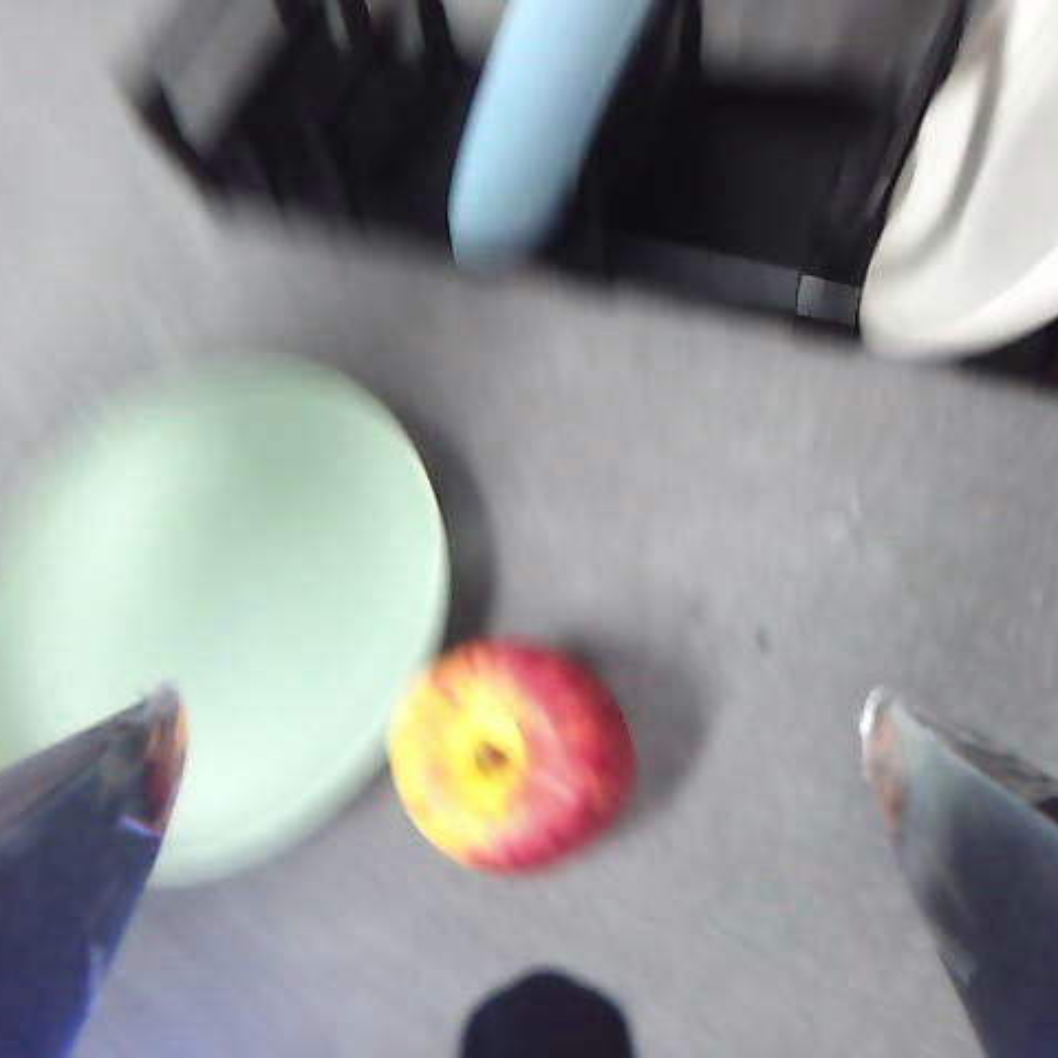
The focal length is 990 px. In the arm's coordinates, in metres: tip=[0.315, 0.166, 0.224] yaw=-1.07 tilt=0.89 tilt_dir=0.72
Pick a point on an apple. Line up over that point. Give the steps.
Apple: at (510, 757)
Going straight down, the gripper lands at: (694, 913)
Gap right in the picture: about -0.043 m
Gap up in the picture: about 0.035 m
Picture right, in the arm's axes = (cos(yaw), sin(yaw)) = (cos(-1.07), sin(-1.07)) = (0.480, -0.877)
Picture up, in the arm's axes = (-sin(yaw), cos(yaw)) = (0.877, 0.480)
Move = gap right * picture right + gap up * picture up = -0.043 * (0.480, -0.877) + 0.035 * (0.877, 0.480) = (0.010, 0.055) m
Target = tip + move = (0.315, 0.166) + (0.010, 0.055) = (0.325, 0.221) m
Length of the move = sqrt(0.010^2 + 0.055^2) = 0.056 m
Lined up to begin with (within 0.02 m)? 0.056 >= 0.02, so no
